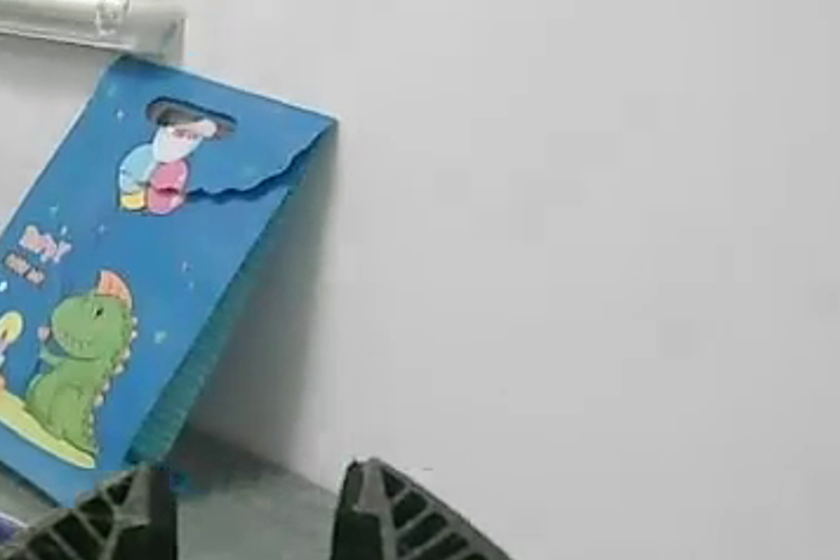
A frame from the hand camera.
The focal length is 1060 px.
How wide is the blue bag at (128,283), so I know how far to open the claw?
about 9.9 in
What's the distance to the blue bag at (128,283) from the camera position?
about 23.3 in
